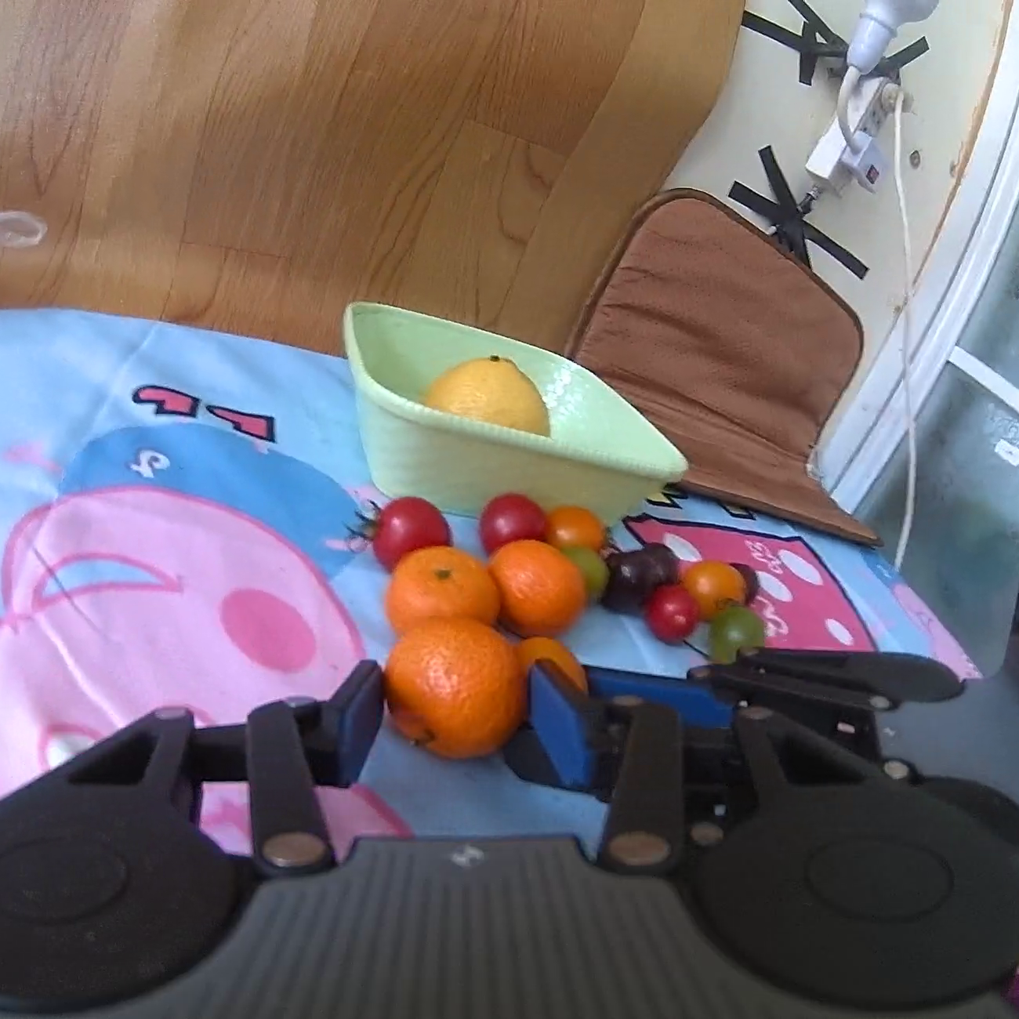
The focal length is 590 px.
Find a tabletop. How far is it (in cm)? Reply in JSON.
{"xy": [21, 408], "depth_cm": 21.0}
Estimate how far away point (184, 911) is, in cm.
4.6
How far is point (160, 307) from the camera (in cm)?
35.6
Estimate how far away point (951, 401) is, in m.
0.501
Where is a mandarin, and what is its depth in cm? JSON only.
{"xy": [454, 684], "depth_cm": 13.9}
